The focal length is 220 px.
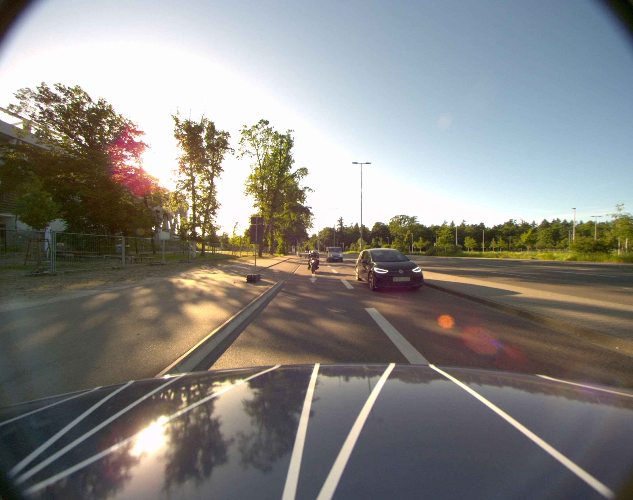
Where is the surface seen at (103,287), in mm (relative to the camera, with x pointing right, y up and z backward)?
(-8222, -1344, -8517)

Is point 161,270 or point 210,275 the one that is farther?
point 161,270

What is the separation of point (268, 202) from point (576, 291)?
1460 inches

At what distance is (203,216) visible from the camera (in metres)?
32.2

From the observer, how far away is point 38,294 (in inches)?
279

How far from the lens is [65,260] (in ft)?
62.9

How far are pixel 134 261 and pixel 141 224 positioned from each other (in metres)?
6.32

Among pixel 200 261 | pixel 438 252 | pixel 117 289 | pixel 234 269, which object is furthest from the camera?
pixel 438 252

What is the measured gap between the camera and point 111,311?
5461mm

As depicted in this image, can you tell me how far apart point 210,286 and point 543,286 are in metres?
13.5

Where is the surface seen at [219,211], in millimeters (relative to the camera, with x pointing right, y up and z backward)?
(-13232, 5590, -30098)

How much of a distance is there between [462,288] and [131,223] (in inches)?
1408

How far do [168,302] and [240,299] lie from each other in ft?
6.52

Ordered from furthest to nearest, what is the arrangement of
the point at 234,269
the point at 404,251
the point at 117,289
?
the point at 404,251, the point at 234,269, the point at 117,289

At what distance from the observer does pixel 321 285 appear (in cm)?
1062

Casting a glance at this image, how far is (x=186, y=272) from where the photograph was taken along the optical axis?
14005 millimetres

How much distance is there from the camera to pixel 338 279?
12.4 m

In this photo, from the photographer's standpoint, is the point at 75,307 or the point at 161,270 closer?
the point at 75,307

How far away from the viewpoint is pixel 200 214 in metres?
28.5

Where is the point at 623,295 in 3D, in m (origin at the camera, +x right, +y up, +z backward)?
(9.70, -1.37, -7.06)

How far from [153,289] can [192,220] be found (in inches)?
910

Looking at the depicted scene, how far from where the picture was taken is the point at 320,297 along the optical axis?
7.97 meters

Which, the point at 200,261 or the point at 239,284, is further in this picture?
the point at 200,261
